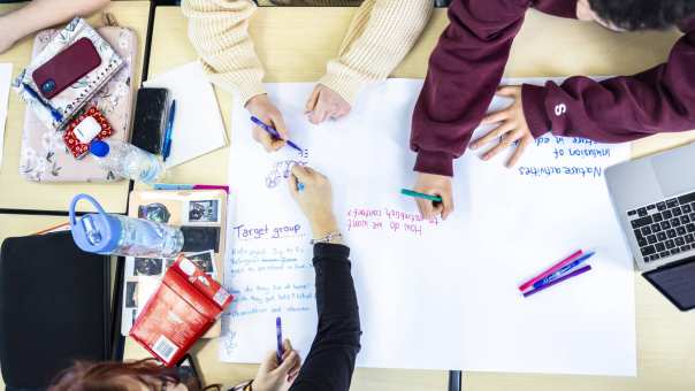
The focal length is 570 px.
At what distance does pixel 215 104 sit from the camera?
1066mm

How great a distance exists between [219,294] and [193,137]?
1.00 ft

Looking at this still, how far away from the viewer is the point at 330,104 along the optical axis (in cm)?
101

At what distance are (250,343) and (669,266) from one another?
707mm

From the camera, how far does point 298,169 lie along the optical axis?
39.0 inches

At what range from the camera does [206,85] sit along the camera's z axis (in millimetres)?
1075

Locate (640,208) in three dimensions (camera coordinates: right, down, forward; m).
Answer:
(0.48, 0.02, 0.93)

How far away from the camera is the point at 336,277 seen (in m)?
0.92

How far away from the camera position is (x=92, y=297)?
1017mm

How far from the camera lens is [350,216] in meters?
0.99

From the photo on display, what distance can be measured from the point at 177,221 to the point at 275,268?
0.66 ft

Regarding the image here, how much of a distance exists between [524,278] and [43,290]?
84cm

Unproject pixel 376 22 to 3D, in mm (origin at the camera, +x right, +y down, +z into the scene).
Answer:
(53, -310, 1013)

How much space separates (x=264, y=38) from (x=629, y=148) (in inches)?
27.2

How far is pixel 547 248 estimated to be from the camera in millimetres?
946

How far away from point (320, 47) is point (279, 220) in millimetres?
336

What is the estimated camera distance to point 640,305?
3.02 ft

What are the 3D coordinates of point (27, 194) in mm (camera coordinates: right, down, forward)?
(-618, -1, 1090)

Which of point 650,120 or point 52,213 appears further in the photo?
point 52,213
